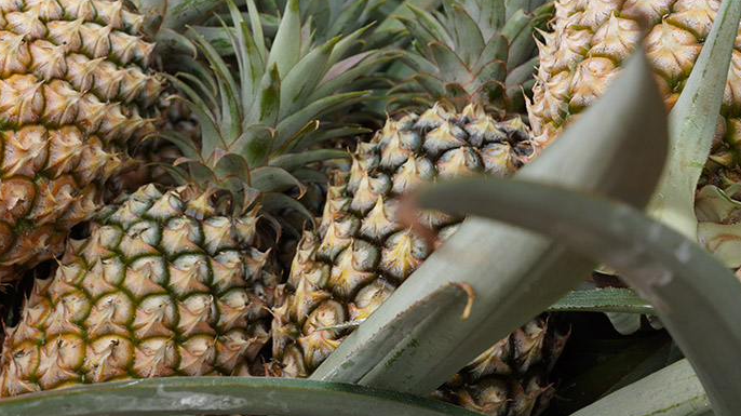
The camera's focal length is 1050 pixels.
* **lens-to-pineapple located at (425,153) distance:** 0.451 meters
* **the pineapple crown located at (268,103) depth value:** 0.469 meters
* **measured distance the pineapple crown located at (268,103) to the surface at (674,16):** 0.172 meters
